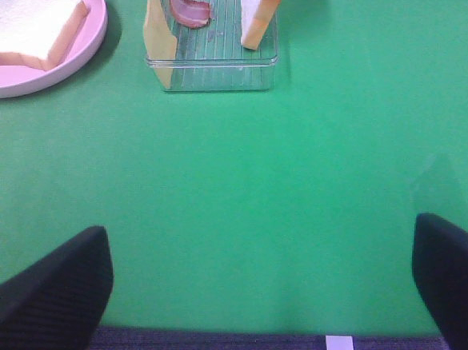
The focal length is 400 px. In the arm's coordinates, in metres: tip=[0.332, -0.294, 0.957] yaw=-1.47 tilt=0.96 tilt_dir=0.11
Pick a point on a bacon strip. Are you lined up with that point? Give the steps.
Bacon strip: at (190, 13)
Spot straight below the gripper: (254, 348)
Offset right in the picture ~ -0.076 m
Offset up in the picture ~ 0.375 m
Picture right, in the arm's axes = (cos(yaw), sin(yaw)) = (cos(-1.47), sin(-1.47)) = (0.101, -0.995)
Picture up, in the arm's axes = (-sin(yaw), cos(yaw)) = (0.995, 0.101)
Move = offset right * picture right + offset up * picture up = -0.076 * (0.101, -0.995) + 0.375 * (0.995, 0.101) = (0.365, 0.113) m
New position = tip + move = (0.332, -0.294) + (0.365, 0.113) = (0.697, -0.181) m
Distance to move = sqrt(0.365**2 + 0.113**2) = 0.382 m
Lined up (within 0.02 m)? 0.382 >= 0.02, so no
